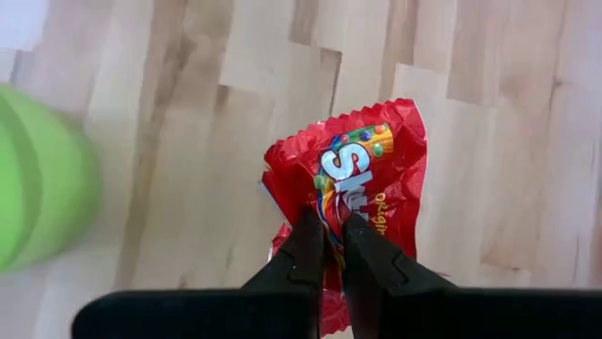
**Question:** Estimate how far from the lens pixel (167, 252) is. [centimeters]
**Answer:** 21.5 centimeters or so.

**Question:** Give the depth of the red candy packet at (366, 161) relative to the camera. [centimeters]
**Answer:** Depth: 9.9 centimeters.

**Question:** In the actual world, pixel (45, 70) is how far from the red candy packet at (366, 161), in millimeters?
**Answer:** 249 millimeters or so.

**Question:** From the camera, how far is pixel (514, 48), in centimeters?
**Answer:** About 24.6 centimeters.

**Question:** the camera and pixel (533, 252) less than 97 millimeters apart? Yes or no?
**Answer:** No.

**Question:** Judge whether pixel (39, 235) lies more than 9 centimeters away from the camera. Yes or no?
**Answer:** Yes.

